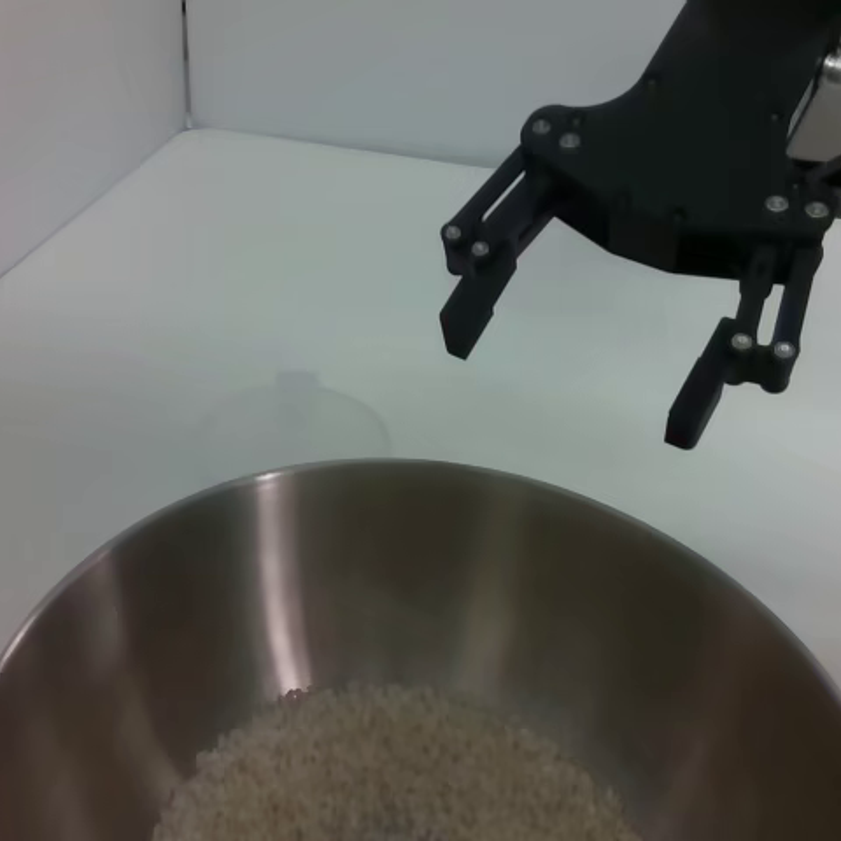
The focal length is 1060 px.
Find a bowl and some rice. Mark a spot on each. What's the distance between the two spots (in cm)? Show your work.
Bowl: pixel (498, 587), depth ≈ 37.1 cm
Rice: pixel (361, 763), depth ≈ 35.6 cm
Gap in the image plane ≈ 7.4 cm
Depth gap = 37.1 - 35.6 = 1.5 cm
Distance = √(gap in the image plane² + depth gap²) = √(7.4² + 1.5²) = 7.6 cm
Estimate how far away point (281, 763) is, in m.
0.35
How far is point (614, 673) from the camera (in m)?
0.35
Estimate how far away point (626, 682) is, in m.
0.35
